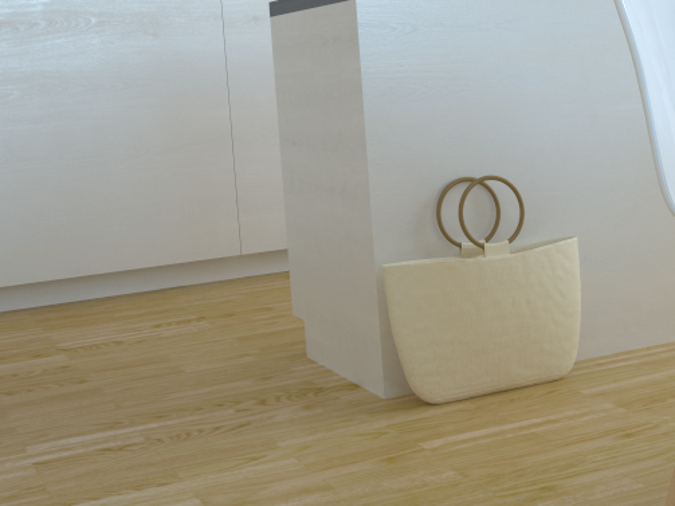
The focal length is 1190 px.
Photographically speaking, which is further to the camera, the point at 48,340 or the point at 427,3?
the point at 48,340

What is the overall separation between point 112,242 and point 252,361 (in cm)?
126

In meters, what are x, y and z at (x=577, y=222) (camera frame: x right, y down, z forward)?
(0.59, -0.07, 2.89)

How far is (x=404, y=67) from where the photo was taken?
2.68 m

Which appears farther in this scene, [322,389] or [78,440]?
[322,389]

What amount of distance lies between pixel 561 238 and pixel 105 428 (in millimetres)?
1132

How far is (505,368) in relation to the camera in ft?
8.85

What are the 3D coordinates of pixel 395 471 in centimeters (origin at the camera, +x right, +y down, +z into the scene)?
(11, 41, 226)

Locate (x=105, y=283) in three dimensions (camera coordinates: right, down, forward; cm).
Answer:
(-84, 11, 439)

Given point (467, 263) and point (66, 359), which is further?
point (66, 359)

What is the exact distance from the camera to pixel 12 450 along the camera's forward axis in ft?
8.59

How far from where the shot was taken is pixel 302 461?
93.4 inches

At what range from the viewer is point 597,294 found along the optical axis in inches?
116

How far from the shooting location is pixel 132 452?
2523mm

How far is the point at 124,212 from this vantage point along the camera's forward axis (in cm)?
429

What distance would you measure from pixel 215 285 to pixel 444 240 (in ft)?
6.02

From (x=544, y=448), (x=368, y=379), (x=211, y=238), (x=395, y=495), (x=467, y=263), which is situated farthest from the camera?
(x=211, y=238)

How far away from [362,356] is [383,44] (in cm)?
74

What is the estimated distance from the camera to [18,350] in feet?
11.8

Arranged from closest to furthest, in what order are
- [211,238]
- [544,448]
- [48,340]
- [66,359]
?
[544,448]
[66,359]
[48,340]
[211,238]

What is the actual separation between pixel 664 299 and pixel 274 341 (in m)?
1.11

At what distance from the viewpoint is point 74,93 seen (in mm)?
4181

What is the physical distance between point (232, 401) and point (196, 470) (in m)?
0.47
